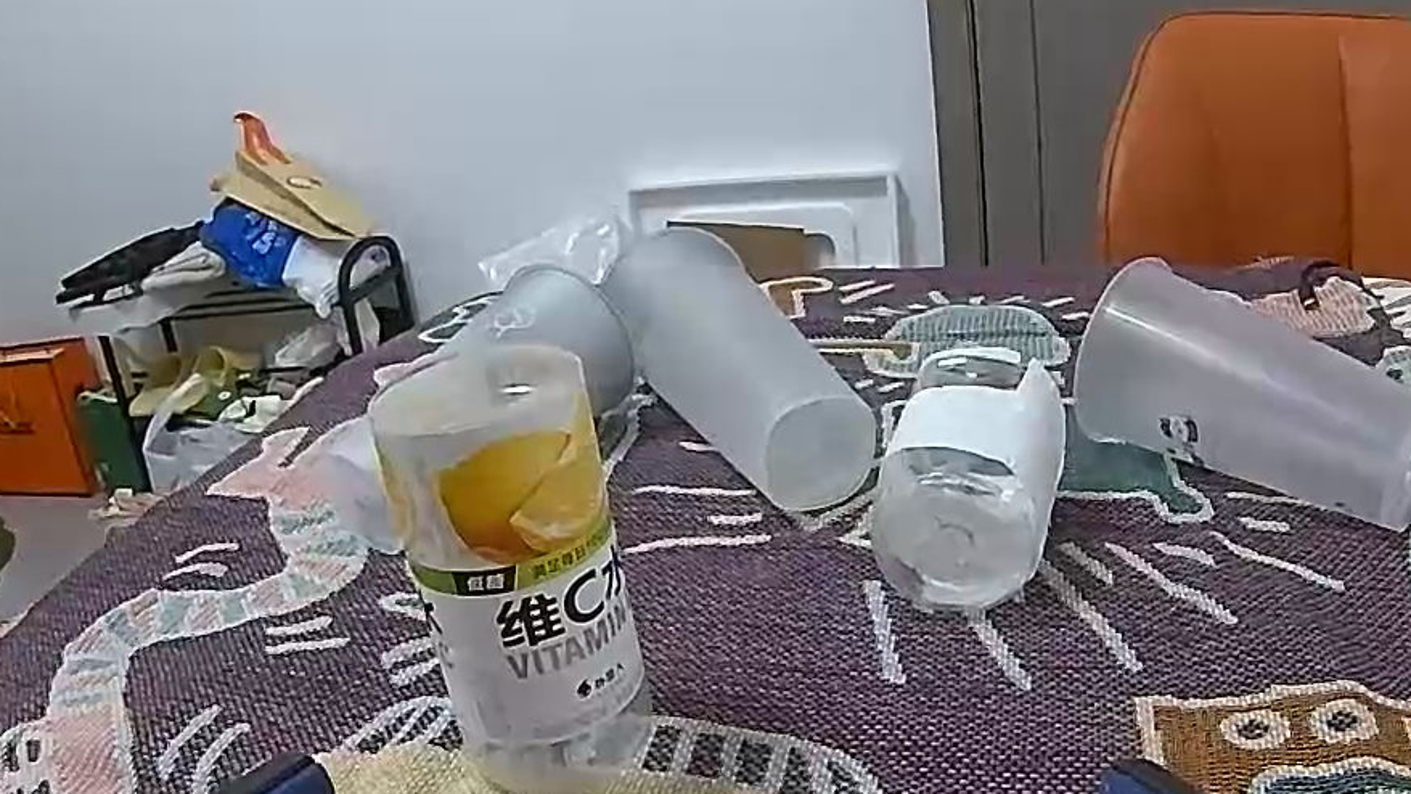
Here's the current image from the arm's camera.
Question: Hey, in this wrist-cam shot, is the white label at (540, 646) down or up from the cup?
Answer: down

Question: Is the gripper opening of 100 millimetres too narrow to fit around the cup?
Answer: no

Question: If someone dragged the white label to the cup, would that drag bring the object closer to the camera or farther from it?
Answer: farther

